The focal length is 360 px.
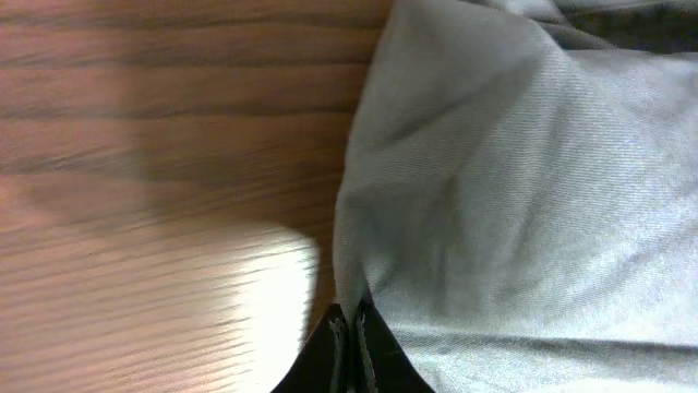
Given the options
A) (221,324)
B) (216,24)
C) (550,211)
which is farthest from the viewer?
(550,211)

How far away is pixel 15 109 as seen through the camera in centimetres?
9.7

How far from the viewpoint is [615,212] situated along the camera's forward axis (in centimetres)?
14.9

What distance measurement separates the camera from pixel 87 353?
0.116 metres

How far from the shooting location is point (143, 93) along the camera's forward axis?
10.3 cm

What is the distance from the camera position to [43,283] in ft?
0.356

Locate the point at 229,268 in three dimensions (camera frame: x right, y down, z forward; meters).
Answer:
(-0.042, 0.024, 0.120)

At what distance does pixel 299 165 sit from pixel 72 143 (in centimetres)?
6.6

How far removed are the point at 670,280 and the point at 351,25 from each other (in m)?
0.186

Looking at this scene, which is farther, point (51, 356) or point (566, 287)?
point (566, 287)

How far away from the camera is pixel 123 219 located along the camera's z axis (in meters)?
0.110

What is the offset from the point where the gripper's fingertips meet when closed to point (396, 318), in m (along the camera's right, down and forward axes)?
(0.019, 0.016, 0.049)

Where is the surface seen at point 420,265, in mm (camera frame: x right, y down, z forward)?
(27, 28, 141)

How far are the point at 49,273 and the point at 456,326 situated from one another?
149 mm

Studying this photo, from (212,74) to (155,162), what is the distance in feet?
0.104

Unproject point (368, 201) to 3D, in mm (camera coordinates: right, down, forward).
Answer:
(6, 2, 128)

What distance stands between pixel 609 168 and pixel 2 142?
0.207m

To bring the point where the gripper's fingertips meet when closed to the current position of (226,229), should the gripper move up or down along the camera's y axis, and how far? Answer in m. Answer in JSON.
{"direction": "up", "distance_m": 0.023}

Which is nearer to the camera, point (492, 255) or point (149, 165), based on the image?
point (149, 165)

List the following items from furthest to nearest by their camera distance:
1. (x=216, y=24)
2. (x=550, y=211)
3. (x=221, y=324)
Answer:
(x=550, y=211) → (x=221, y=324) → (x=216, y=24)

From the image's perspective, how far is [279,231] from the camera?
12.1 cm

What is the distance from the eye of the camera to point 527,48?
0.125 metres

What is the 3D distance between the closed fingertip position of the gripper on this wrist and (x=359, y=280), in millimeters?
38

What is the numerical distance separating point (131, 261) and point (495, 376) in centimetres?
15.9

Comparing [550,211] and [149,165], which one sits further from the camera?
[550,211]

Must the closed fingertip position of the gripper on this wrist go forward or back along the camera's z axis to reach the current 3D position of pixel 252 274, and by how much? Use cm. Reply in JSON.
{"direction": "forward", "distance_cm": 2.7}

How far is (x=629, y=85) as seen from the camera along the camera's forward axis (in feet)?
0.447
